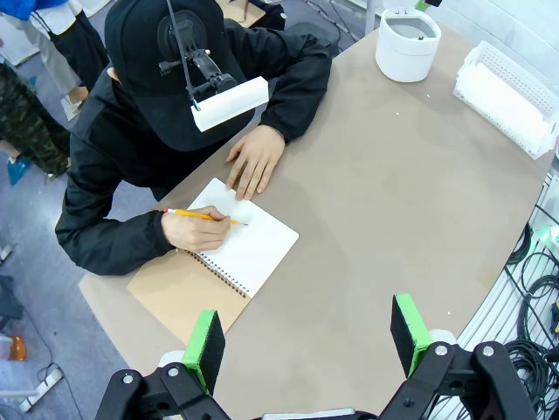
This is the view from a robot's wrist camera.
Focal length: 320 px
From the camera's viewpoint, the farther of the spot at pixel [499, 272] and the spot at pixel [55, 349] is the spot at pixel [55, 349].
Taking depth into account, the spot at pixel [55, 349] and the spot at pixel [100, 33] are 280.7 cm apart.
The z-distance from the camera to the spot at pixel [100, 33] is 242.5 cm.
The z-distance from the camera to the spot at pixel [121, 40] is 33.6 cm.
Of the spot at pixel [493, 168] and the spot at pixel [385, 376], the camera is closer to the spot at pixel [385, 376].
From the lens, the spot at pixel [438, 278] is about 51.6 cm away.
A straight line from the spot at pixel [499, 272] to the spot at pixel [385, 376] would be 29.8 cm long.
